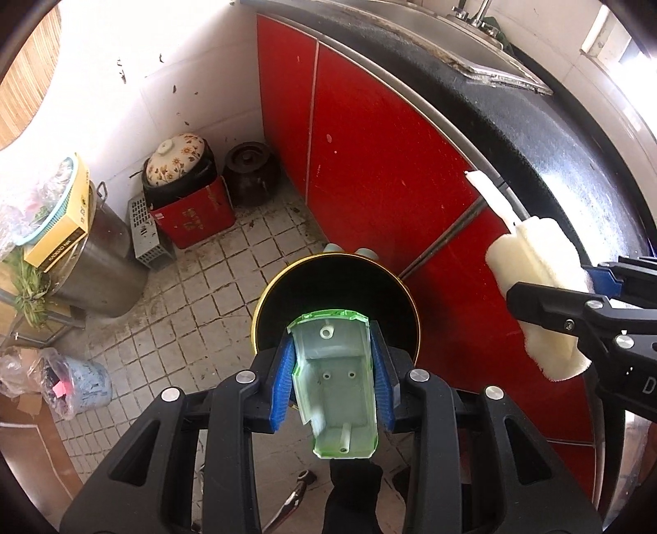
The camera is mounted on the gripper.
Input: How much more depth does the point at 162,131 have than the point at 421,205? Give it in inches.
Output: 12
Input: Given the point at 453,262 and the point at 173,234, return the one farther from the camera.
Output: point at 173,234
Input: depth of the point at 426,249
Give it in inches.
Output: 15
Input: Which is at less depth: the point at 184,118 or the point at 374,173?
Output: point at 374,173
